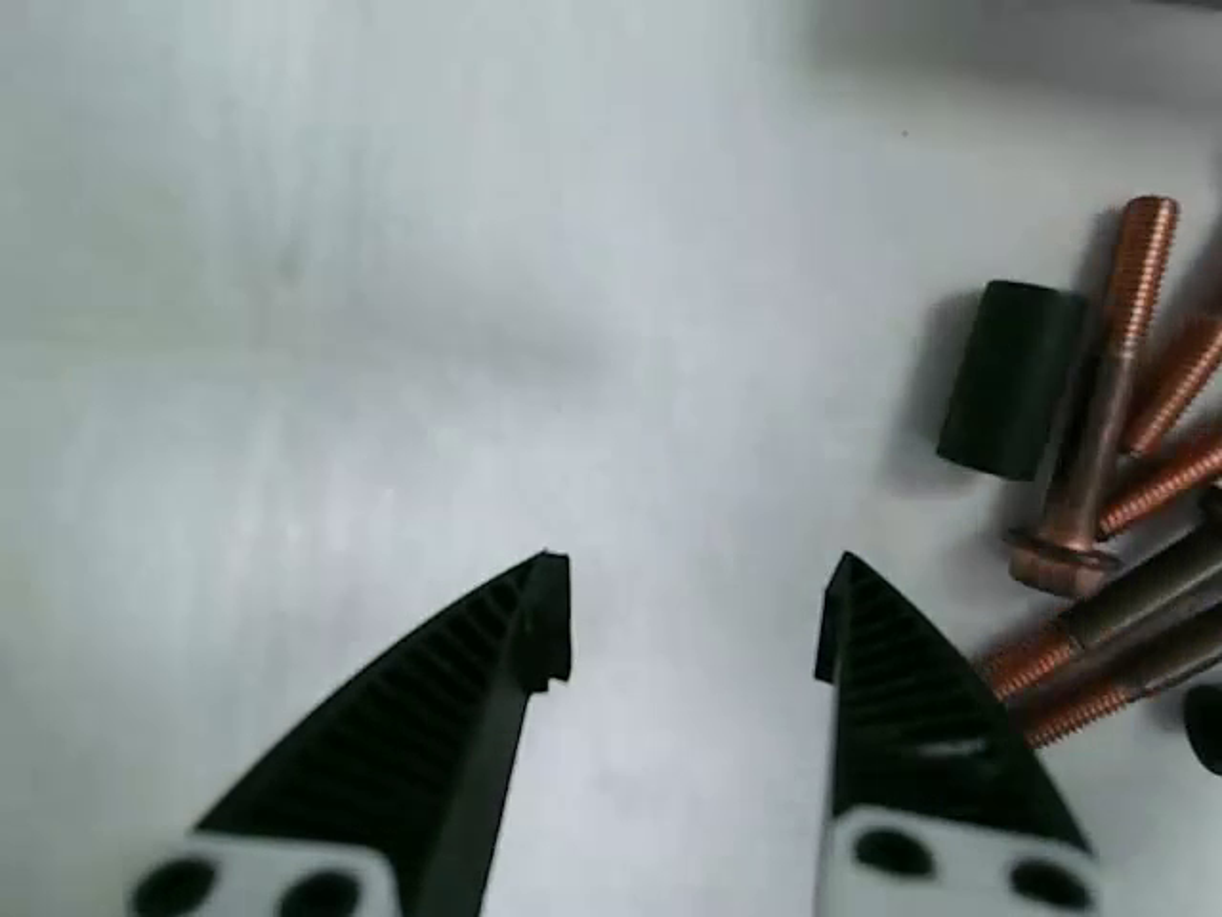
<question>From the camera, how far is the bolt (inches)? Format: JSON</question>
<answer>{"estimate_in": 6.4}</answer>
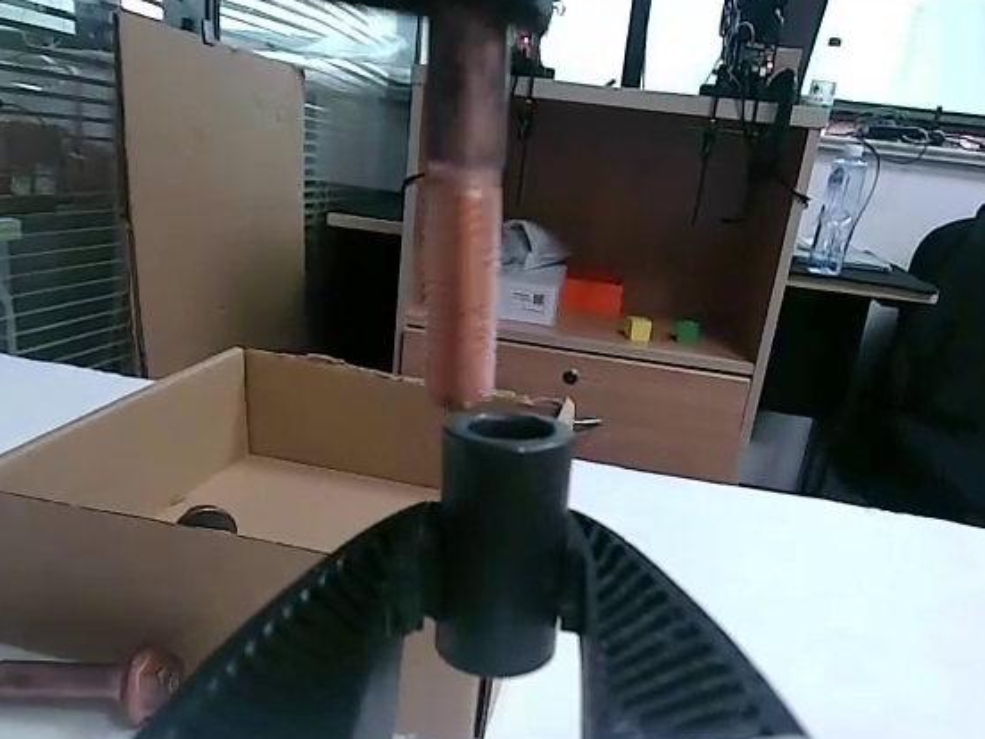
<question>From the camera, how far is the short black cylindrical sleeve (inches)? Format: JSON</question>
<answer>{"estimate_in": 4.6}</answer>
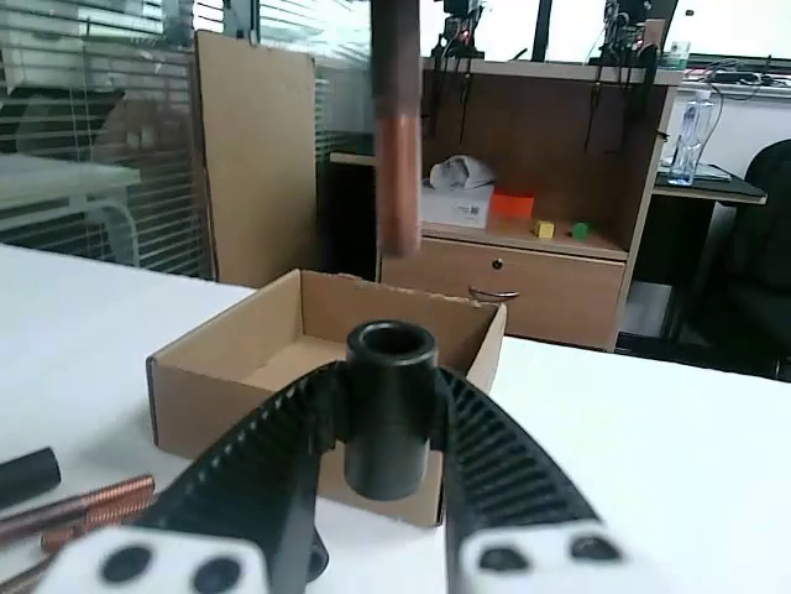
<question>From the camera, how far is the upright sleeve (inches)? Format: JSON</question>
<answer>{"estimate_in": 4.8}</answer>
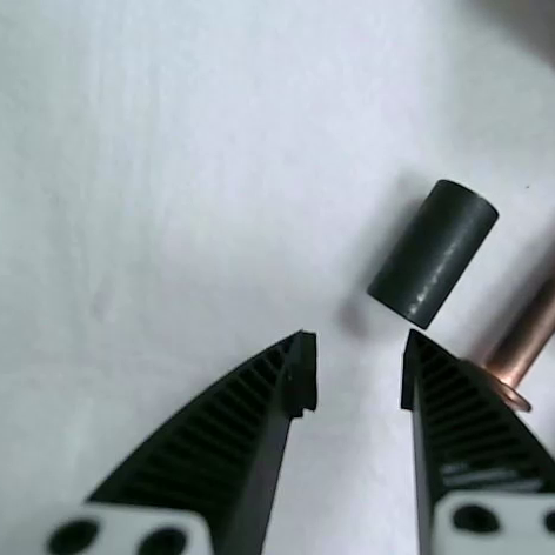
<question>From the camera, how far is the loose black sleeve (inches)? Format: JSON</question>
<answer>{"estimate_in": 5.1}</answer>
